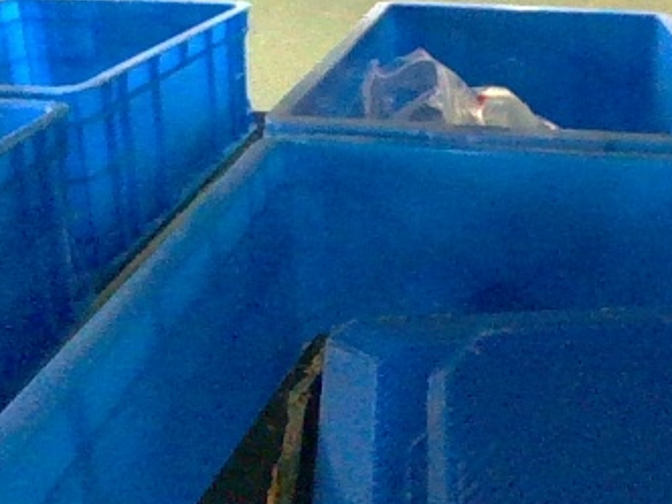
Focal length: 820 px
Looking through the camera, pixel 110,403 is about 33.5 centimeters away.
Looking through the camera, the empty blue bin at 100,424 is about 32.9 centimeters away.
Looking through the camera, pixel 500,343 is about 7.3 centimeters away.
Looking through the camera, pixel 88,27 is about 105.0 centimeters away.
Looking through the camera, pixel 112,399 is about 33.6 centimeters away.
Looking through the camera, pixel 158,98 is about 79.0 centimeters away.
